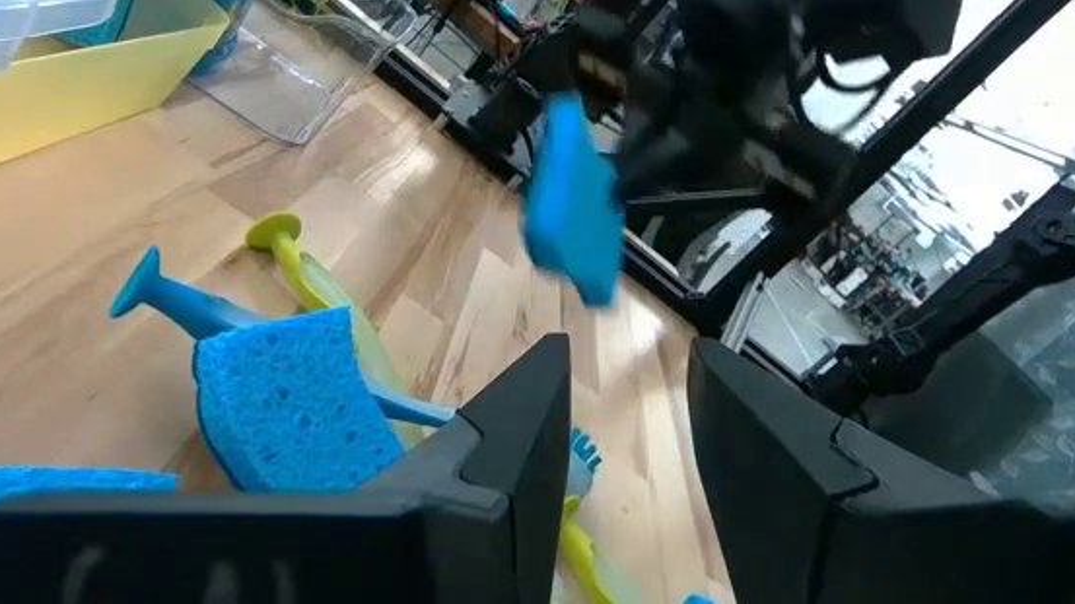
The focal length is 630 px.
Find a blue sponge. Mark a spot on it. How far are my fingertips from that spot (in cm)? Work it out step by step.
Where the fingertips would meet: pixel (642, 369), depth ≈ 11.0 cm
Blue sponge: pixel (300, 437), depth ≈ 23.7 cm
Forward = object depth - fingertip depth = 23.7 - 11.0 = 12.7 cm
Right of the fingertips ≈ -11.8 cm
Down from the fingertips ≈ 4.9 cm
Distance = sqrt(forward^2 + right^2 + down^2) = sqrt(12.7^2 + (-11.8)^2 + 4.9^2) = 18.0 cm
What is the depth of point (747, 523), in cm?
8.0
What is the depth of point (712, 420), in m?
0.092
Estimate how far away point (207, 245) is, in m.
0.301
